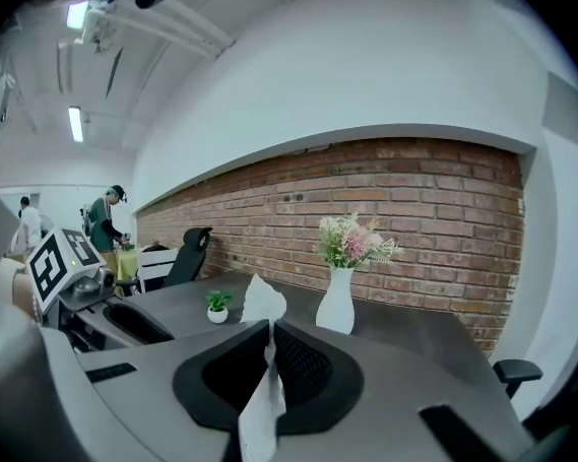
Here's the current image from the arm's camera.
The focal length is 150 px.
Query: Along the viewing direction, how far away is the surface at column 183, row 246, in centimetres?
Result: Looks like 103.7 centimetres.
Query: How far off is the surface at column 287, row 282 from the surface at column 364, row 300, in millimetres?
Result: Just about 379 millimetres.
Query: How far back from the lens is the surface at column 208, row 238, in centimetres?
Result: It's about 95.8 centimetres away.
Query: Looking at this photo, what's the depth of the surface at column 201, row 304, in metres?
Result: The surface at column 201, row 304 sits about 0.487 metres away.
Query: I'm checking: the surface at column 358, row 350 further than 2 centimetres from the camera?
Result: Yes
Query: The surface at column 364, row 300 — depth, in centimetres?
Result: It's 58.8 centimetres away.
